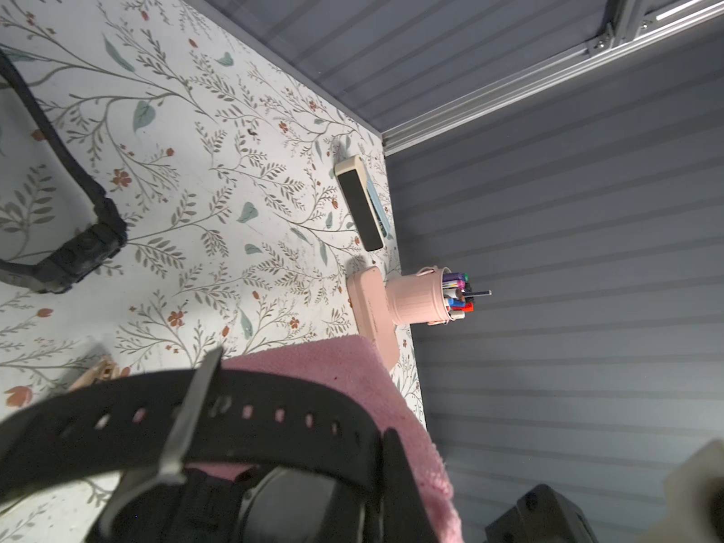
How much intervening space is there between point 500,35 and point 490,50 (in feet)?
0.099

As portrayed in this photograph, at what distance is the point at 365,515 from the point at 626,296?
2.105ft

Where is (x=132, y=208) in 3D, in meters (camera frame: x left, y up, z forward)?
(0.186, 0.048, 0.254)

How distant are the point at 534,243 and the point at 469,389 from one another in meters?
0.322

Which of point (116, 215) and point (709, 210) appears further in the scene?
point (709, 210)

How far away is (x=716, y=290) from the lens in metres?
0.457

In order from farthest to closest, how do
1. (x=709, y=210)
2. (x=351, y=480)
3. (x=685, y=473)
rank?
(x=709, y=210) → (x=685, y=473) → (x=351, y=480)

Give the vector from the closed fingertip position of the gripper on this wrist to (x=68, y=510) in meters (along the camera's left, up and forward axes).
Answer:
(0.189, -0.091, 0.103)

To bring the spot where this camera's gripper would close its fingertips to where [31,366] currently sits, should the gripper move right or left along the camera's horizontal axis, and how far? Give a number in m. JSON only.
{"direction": "left", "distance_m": 0.207}

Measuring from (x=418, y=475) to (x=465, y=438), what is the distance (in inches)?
25.85

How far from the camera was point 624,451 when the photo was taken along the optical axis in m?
0.521

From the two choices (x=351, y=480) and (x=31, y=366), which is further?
(x=31, y=366)

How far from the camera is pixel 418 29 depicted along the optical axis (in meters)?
0.447

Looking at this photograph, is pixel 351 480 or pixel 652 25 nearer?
pixel 351 480

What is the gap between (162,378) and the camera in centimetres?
8.1

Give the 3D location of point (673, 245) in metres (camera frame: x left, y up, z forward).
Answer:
(-0.515, 0.041, 0.483)

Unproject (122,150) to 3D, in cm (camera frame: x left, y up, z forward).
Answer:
(19.3, 9.2, 25.4)

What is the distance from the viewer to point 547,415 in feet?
1.913

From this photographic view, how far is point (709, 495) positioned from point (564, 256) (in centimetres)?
55.4

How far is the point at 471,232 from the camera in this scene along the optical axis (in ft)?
2.145

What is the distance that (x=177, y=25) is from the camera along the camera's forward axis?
0.310m

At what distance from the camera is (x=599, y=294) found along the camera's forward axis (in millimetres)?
536

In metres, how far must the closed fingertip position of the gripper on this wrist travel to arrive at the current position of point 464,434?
0.683

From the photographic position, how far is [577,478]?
1.835 feet

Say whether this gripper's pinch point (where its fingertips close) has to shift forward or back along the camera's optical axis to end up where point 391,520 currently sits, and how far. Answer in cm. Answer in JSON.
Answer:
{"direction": "back", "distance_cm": 3.3}

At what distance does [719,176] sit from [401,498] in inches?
27.41

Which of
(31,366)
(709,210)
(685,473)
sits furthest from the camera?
(709,210)
